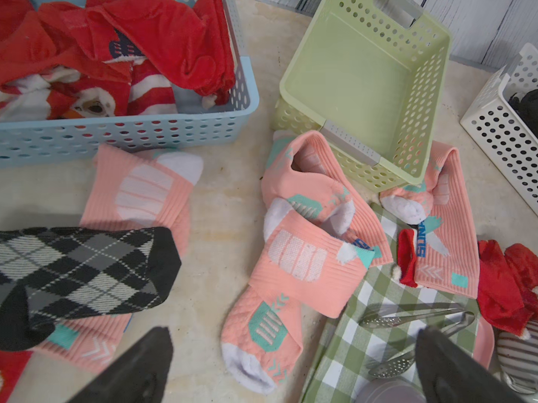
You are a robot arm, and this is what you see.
<question>In a horizontally flipped copy of this photo, which side of the argyle sock near (x=64, y=276) would the pink sock near (x=146, y=190) be on: left or right?</question>
<answer>left</answer>
<question>Is it untrue that the argyle sock near (x=64, y=276) is not left of the pink sock near (x=146, y=190)?</question>
<answer>yes</answer>
<question>Imagine wiping the image blank with a sideways stroke beginning at the left border. Does the blue basket near (x=72, y=143) vanish ahead of the centre point?</question>
<answer>yes</answer>
